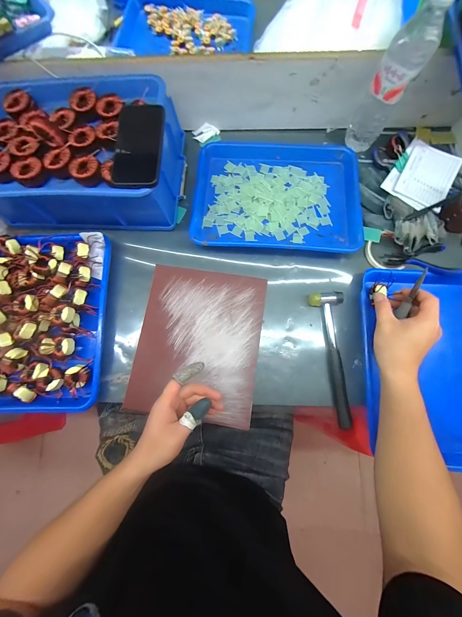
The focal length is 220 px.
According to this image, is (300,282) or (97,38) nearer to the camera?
(300,282)

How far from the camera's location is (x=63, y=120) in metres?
0.39

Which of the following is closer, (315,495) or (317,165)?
(317,165)

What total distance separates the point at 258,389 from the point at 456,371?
0.37 metres

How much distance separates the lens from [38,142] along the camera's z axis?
38.5cm

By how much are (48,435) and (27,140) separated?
1214mm

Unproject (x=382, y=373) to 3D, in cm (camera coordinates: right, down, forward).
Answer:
(23.4, 10.1, 34.6)

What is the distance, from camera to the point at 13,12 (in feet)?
1.26

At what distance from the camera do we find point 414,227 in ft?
1.42

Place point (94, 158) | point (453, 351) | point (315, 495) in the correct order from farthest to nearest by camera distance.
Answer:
1. point (315, 495)
2. point (453, 351)
3. point (94, 158)

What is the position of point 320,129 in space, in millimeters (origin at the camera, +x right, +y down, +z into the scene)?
(205, -411, 516)

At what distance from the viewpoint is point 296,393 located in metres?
0.41

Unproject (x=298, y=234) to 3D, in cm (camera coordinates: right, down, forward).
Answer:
(13.8, -14.9, 45.6)

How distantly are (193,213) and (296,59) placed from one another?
1.043ft

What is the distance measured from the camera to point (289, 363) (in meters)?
0.42

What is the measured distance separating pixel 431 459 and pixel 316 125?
646 mm

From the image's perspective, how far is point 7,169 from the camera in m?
0.37

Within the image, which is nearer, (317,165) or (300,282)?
(300,282)

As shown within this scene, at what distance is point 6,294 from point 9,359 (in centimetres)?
11.8

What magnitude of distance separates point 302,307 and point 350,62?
43.3cm

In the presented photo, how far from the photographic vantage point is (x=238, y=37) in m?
0.56

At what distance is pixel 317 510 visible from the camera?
2.778ft

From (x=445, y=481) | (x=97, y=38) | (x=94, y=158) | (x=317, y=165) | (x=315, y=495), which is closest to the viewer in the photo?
(x=445, y=481)
